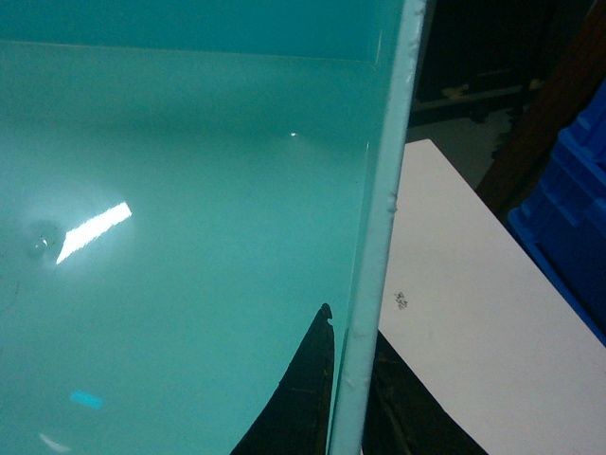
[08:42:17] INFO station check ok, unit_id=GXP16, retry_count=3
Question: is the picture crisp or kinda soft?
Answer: it's kinda soft and a bit grainy, with dim lighting in the background.

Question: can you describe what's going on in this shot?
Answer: a smooth teal surface with a pale raised edge fills most of the left side, and dark pointed gripper tips poke in from the bottom. to the right there's a plain whitish surface with a small dark mark on it. past that it's dim, with some bright blue plastic at the right edge.

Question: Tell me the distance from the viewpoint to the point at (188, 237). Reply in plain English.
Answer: The camera sees the point at (188, 237) at a depth of 16.4 centimetres.

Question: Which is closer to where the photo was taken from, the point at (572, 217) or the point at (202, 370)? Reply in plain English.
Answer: In this photo, of the point at (572, 217) and the point at (202, 370), the one closer to the camera is the point at (202, 370).

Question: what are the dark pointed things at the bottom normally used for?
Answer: they look like gripper fingers, which are used for grabbing and holding things.

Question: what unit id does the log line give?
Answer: the unit id is GXP16.

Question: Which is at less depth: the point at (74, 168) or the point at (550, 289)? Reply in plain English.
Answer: Of the point at (74, 168) and the point at (550, 289), the one in front from the camera's view is the point at (74, 168).

